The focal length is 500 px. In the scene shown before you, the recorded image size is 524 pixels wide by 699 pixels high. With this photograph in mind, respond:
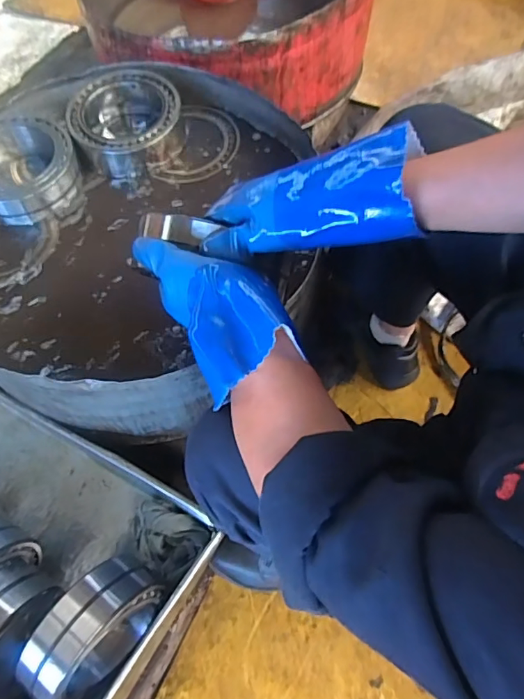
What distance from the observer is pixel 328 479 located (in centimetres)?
31.1

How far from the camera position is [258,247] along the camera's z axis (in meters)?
0.447

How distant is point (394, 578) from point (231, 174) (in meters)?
0.655

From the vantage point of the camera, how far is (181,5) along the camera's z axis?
3.645 ft

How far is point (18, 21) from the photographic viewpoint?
1479 mm

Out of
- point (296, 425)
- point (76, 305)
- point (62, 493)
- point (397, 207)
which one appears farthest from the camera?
point (62, 493)

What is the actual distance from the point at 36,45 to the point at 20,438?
3.980ft

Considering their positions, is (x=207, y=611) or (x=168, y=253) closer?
(x=168, y=253)

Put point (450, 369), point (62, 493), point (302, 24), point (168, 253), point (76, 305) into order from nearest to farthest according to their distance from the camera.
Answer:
point (168, 253), point (76, 305), point (62, 493), point (302, 24), point (450, 369)

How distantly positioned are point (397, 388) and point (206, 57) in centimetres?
64.1

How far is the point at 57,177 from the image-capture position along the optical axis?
28.63 inches

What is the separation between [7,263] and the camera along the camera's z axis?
700 mm

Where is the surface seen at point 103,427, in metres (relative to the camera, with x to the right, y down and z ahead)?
(-0.214, 0.106, 0.665)

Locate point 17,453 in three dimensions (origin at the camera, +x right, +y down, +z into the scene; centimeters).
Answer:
(-37.5, 16.0, 75.3)

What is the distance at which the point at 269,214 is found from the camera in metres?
0.439

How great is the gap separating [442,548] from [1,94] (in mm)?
1546

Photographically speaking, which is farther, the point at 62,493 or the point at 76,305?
the point at 62,493

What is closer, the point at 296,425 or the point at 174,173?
the point at 296,425

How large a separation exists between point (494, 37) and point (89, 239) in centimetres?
124.7

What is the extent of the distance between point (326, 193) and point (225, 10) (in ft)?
3.119

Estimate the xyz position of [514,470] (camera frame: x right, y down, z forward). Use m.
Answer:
(0.119, 0.057, 0.234)

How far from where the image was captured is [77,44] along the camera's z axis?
4.499ft

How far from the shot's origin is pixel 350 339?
3.076ft
